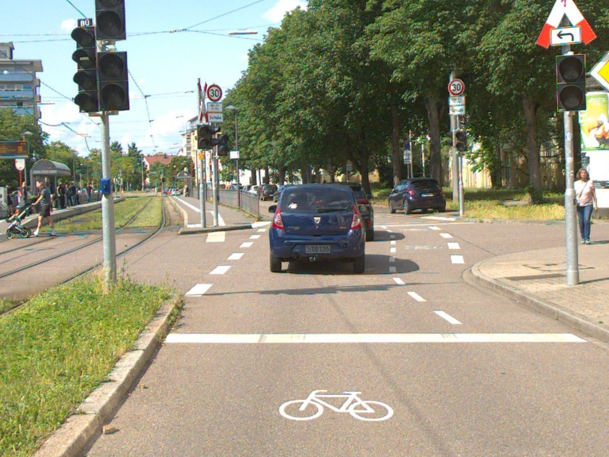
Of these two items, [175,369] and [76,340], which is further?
[76,340]

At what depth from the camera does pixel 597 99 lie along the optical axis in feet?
89.7

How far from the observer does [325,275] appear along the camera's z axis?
48.8 ft

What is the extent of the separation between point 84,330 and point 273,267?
7.73 metres

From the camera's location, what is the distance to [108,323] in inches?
342

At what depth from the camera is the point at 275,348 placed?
8253 millimetres

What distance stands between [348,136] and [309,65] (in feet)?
50.7

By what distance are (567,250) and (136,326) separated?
10904 mm

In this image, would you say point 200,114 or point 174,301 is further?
point 200,114

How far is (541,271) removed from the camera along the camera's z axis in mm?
14050

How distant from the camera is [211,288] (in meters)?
13.1

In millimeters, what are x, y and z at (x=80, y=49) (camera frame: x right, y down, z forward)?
(-2939, -2232, 11542)

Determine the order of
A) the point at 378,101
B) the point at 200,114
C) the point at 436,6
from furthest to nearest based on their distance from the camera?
the point at 378,101 → the point at 436,6 → the point at 200,114

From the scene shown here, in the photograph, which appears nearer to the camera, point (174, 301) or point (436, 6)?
point (174, 301)

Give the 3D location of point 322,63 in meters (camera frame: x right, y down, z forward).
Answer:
(0.94, -8.45, 46.95)

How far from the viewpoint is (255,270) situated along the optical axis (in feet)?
51.1

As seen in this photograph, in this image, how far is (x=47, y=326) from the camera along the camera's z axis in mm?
8749

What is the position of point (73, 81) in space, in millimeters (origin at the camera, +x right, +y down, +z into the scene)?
(-2982, -1820, 11417)

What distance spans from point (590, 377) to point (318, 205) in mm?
8651

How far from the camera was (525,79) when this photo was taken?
1320 inches

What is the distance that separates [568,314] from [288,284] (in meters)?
4.68

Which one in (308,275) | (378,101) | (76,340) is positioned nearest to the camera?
(76,340)

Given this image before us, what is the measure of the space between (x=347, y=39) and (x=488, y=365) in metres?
36.0
